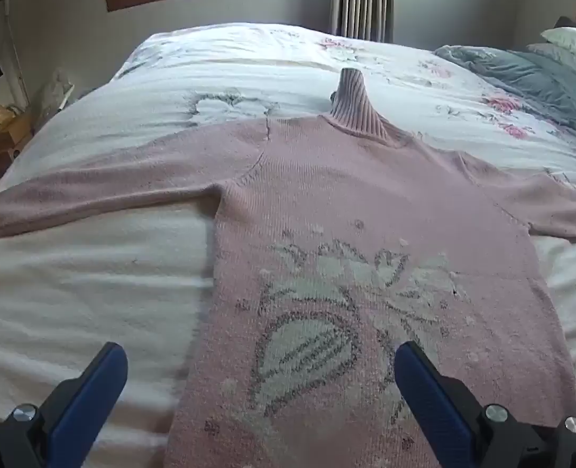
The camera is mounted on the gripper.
For the log: distance between the spot at pixel column 163, row 232 and the bed at column 74, row 280?
Answer: About 103 mm
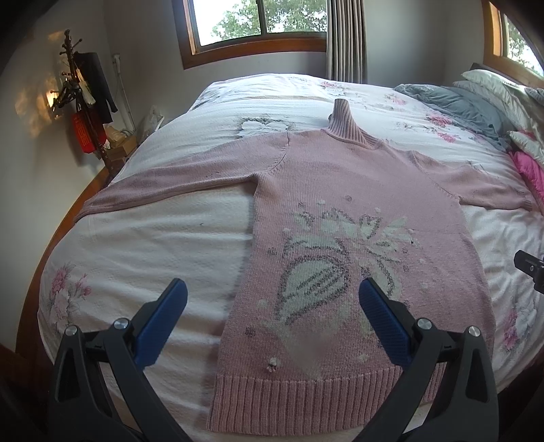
For the log: distance between the pink sweater at column 357, row 211 and the spot at pixel column 375, row 229?
Answer: About 41 mm
